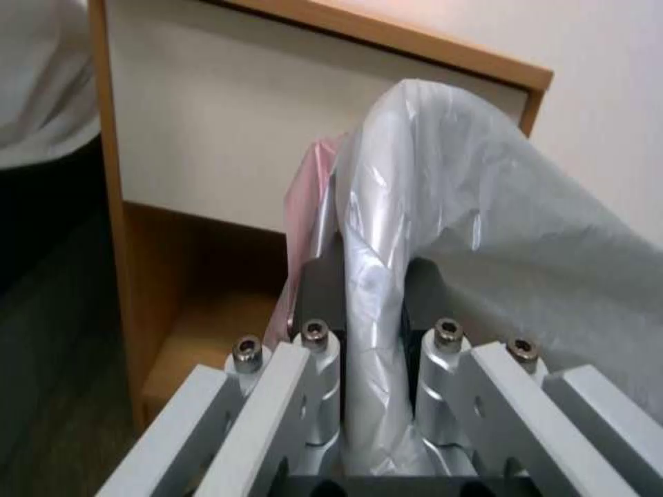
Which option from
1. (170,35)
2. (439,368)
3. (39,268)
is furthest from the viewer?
(39,268)

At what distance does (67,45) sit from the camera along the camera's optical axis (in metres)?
0.335

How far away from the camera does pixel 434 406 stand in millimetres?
93

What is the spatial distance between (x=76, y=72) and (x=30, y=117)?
2.93 inches

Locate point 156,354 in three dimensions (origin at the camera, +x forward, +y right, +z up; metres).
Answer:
(0.483, -0.253, -0.114)

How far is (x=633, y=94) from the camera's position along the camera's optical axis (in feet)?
1.976

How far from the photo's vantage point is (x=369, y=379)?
0.097 m

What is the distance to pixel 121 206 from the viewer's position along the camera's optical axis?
0.357 meters

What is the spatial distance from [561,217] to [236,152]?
0.905 feet

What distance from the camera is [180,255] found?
0.532m

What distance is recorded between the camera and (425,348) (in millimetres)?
92

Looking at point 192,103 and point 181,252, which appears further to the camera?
point 181,252

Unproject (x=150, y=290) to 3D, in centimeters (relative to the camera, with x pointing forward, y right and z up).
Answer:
(44.7, -24.1, -4.1)

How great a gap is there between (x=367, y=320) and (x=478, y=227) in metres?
0.073

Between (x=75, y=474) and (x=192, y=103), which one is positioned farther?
(x=75, y=474)

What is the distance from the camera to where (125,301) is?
0.397 m

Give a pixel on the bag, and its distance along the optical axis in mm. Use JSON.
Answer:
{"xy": [484, 228], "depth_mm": 147}

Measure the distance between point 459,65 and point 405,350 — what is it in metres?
0.238
